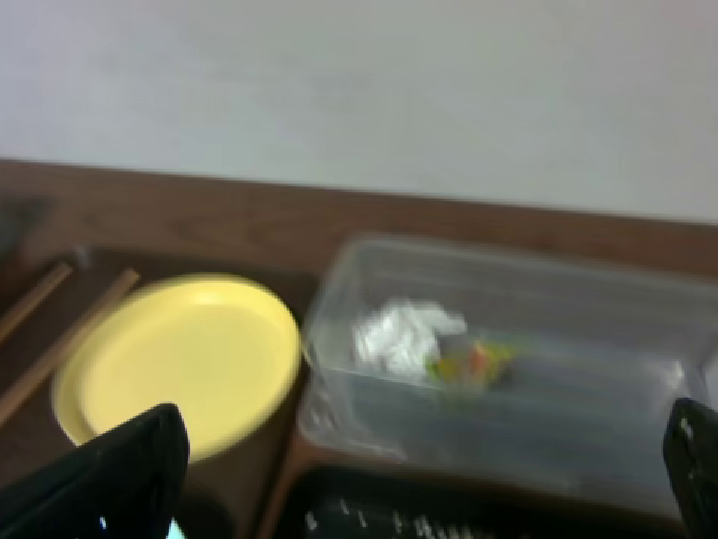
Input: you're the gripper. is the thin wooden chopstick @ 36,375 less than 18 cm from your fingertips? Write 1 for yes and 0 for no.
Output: 0
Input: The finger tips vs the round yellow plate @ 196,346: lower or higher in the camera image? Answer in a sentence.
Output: In the camera image, the finger tips appear lower than the round yellow plate @ 196,346.
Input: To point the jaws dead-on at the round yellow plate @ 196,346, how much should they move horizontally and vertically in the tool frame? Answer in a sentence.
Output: The sideways and vertical offset from the gripper's axis to the round yellow plate @ 196,346 is 19.5 cm left and 16.9 cm down.
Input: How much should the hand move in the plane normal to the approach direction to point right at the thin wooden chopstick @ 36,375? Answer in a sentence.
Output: To line the gripper up with the thin wooden chopstick @ 36,375 in its own frame, it should move 31.5 cm left and 17.4 cm down.
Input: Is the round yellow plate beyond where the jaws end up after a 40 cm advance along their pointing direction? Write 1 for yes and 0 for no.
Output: 0
